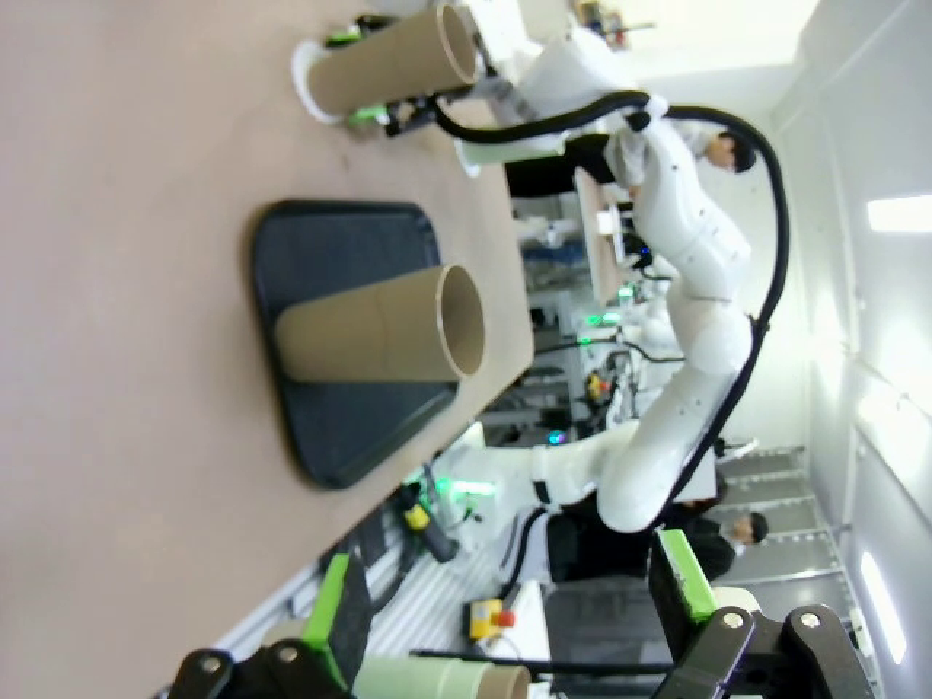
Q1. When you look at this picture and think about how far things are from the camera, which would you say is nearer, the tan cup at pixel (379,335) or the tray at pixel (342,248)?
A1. The tan cup is closest.

